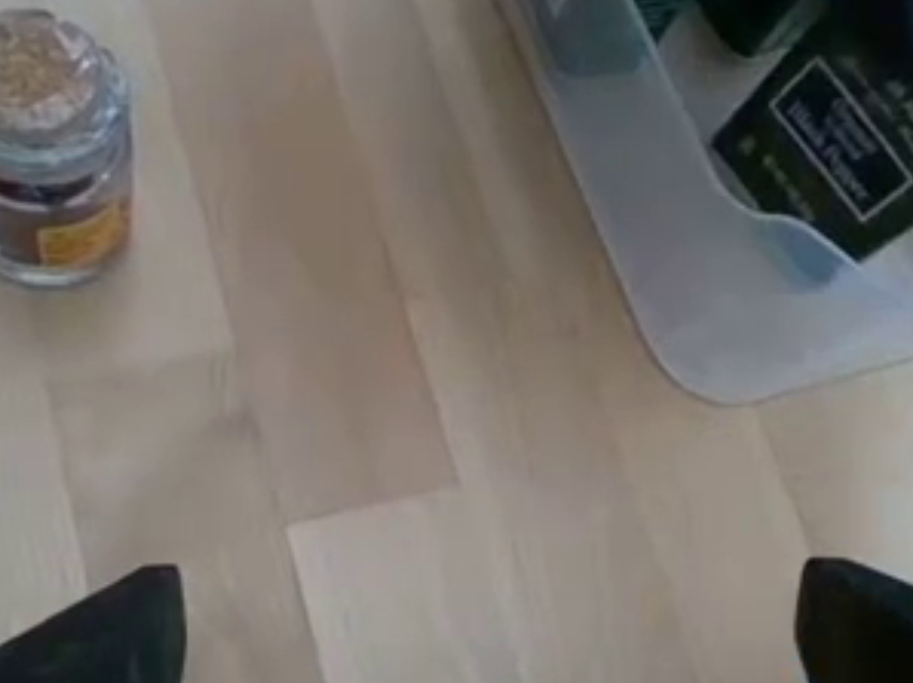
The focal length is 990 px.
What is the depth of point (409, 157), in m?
0.288
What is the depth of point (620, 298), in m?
0.289
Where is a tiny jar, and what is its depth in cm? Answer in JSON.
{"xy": [32, 90], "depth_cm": 19.9}
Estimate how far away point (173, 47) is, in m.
0.282
